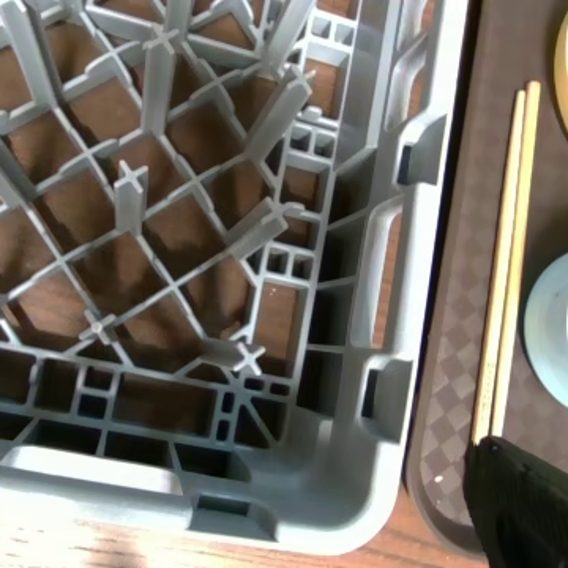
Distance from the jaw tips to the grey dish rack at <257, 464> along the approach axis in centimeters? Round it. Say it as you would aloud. ten centimetres
